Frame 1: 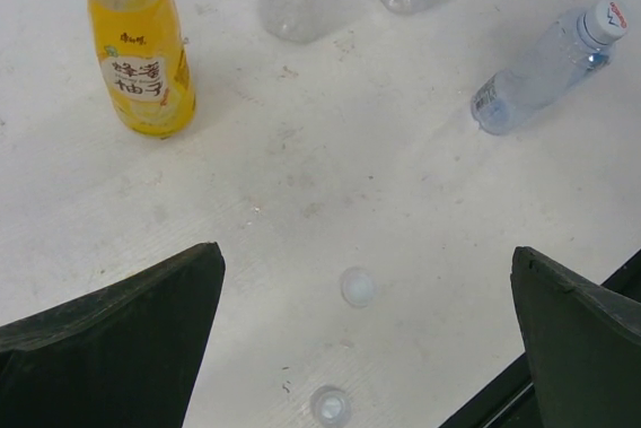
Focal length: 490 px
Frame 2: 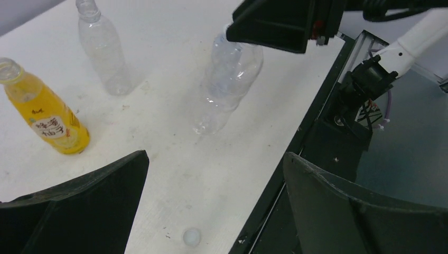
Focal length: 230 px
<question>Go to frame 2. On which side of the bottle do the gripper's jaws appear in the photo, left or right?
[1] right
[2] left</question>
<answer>[1] right</answer>
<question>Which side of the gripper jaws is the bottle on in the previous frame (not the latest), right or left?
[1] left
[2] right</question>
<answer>[1] left</answer>
